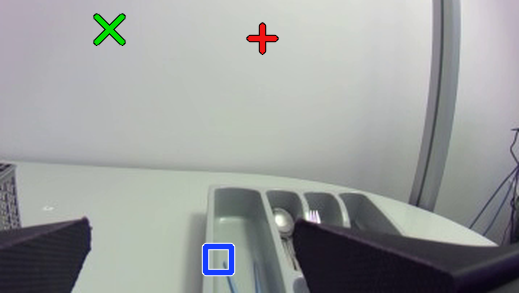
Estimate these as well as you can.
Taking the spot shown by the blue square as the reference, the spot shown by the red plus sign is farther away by 35 centimeters.
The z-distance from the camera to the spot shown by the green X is 68 centimeters.
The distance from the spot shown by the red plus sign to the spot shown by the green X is 37 centimeters.
